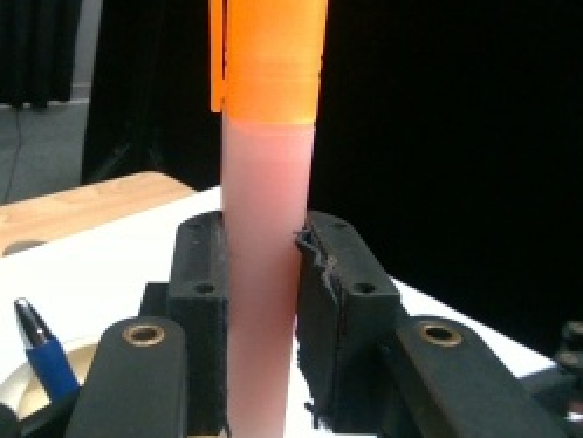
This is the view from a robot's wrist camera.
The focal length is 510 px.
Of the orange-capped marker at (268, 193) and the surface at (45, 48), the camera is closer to the orange-capped marker at (268, 193).
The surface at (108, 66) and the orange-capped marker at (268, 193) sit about 143.0cm from each other.
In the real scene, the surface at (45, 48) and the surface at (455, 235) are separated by 202.5cm, point to point.
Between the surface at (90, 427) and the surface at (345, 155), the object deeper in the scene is the surface at (345, 155).
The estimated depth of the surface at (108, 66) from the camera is 136.4cm.
